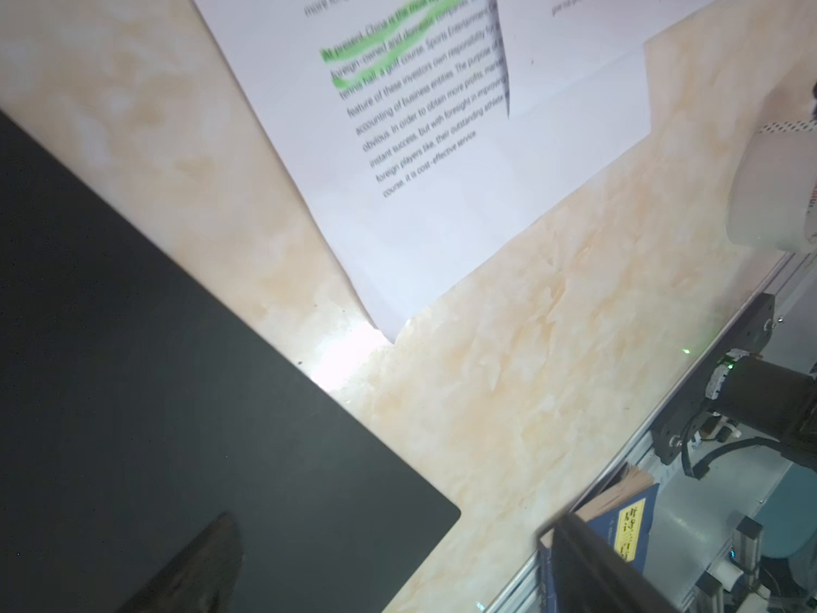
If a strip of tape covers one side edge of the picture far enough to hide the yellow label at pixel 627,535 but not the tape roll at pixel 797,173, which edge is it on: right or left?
Left.

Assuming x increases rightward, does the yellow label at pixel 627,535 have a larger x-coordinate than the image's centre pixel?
Yes.

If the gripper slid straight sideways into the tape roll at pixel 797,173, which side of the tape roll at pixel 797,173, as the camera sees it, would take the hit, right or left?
Left.

